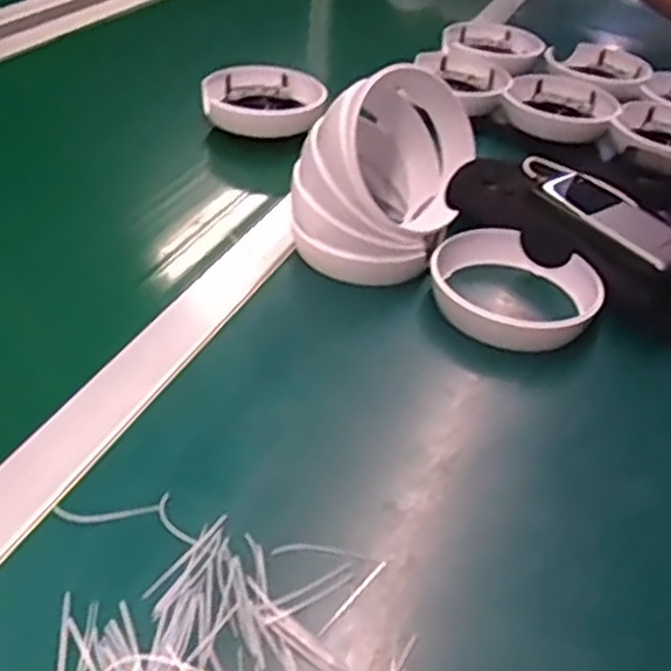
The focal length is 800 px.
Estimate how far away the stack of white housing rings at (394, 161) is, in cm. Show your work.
Endpoints: (386, 67), (386, 286)
Physical span: about 15.9 cm
Span in pixels = 286 - 67 = 219 px
Depth = focal length * physical span / span in pixels = 800 * 15.9 / 219 = 58.1 cm
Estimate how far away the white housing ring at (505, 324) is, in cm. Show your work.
Endpoints: (430, 259), (591, 321)
Physical span: about 12.2 cm
Span in pixels = sqrt((591 - 430)^2 + (321 - 259)^2) = 173 px
Depth = focal length * physical span / span in pixels = 800 * 12.2 / 173 = 56.4 cm
